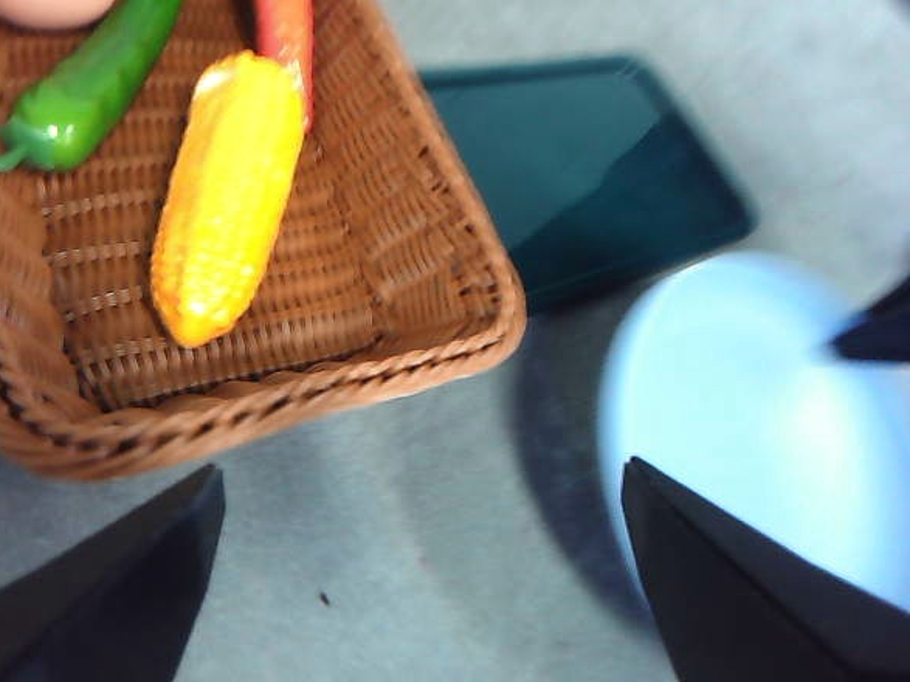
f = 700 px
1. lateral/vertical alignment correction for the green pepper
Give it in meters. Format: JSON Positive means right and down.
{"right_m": -0.135, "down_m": -0.062}
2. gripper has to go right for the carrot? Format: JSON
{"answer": false}
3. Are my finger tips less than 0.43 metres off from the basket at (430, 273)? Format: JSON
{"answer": true}
